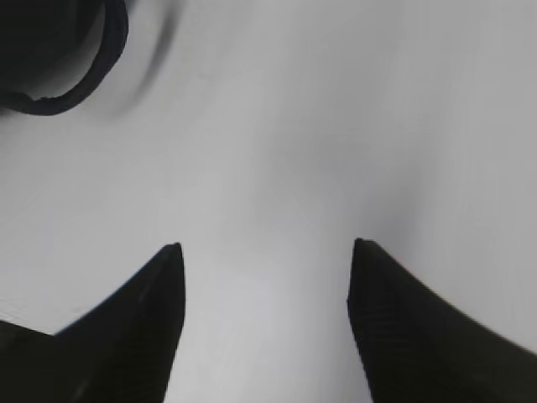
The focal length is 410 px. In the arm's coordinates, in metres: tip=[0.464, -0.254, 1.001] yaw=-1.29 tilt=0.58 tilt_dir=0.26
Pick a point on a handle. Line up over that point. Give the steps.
Handle: at (116, 17)
Going straight down, the gripper lands at: (258, 257)
Offset right in the image ≈ -0.092 m
Offset up in the image ≈ 0.157 m
Image right, in the arm's axes = (cos(yaw), sin(yaw)) = (cos(-1.29), sin(-1.29)) = (0.277, -0.961)
Image up, in the arm's axes = (-sin(yaw), cos(yaw)) = (0.961, 0.277)
Move = offset right × image right + offset up × image up = -0.092 × (0.277, -0.961) + 0.157 × (0.961, 0.277) = (0.125, 0.132) m
New position = tip + move = (0.464, -0.254) + (0.125, 0.132) = (0.589, -0.122) m
Length of the move = √(0.125² + 0.132²) = 0.182 m
Lined up before the move (within 0.02 m)? 0.182 ≥ 0.02, so no
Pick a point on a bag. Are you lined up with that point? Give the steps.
Bag: at (42, 31)
Going straight down, the gripper lands at: (258, 257)
Offset right in the image ≈ -0.153 m
Offset up in the image ≈ 0.161 m
Image right, in the arm's axes = (cos(yaw), sin(yaw)) = (cos(-1.29), sin(-1.29)) = (0.277, -0.961)
Image up, in the arm's axes = (-sin(yaw), cos(yaw)) = (0.961, 0.277)
Move = offset right × image right + offset up × image up = -0.153 × (0.277, -0.961) + 0.161 × (0.961, 0.277) = (0.112, 0.192) m
New position = tip + move = (0.464, -0.254) + (0.112, 0.192) = (0.576, -0.062) m
Length of the move = √(0.112² + 0.192²) = 0.222 m
Lined up (within 0.02 m)? 0.222 ≥ 0.02, so no
